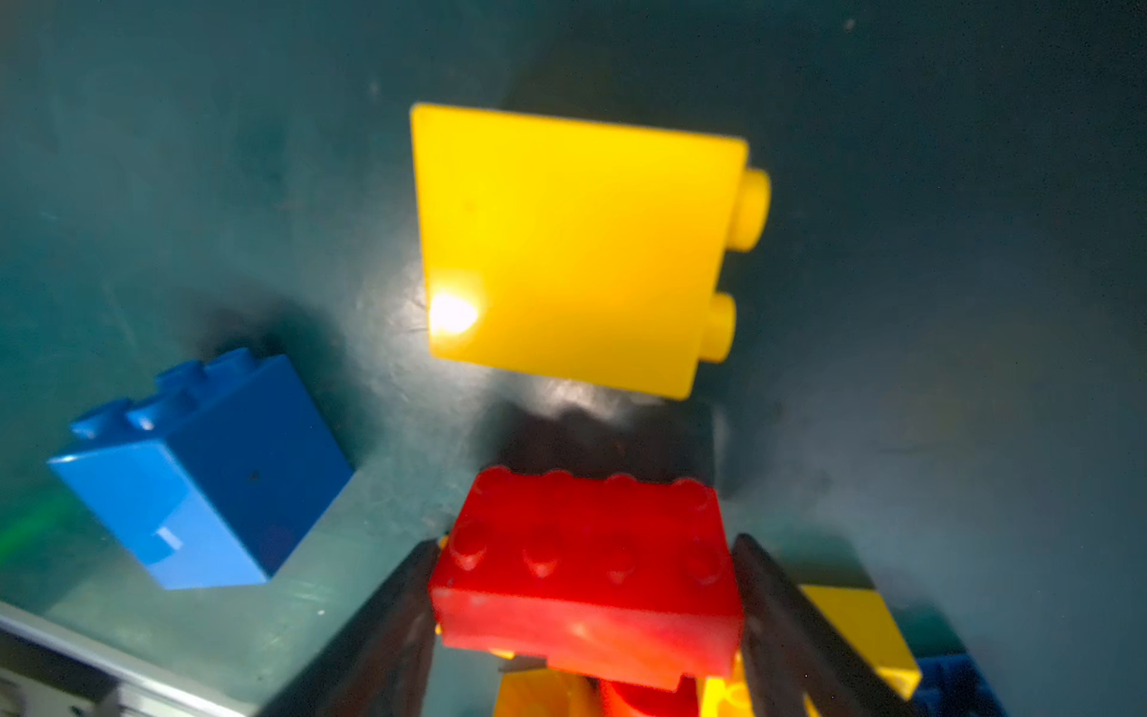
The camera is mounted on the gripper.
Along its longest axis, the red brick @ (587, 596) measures 6 cm.
